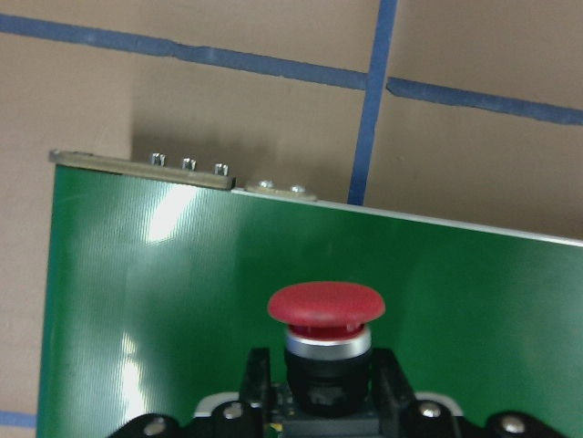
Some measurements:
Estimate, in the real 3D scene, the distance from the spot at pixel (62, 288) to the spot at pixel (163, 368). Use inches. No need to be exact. Around 2 in.
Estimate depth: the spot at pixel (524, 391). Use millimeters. 211 mm, roughly.
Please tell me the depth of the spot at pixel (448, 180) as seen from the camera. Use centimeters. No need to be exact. Around 26 cm.
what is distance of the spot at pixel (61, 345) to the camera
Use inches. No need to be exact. 8 in.
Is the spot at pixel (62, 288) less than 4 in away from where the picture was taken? No
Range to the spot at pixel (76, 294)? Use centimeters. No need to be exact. Approximately 19 cm.
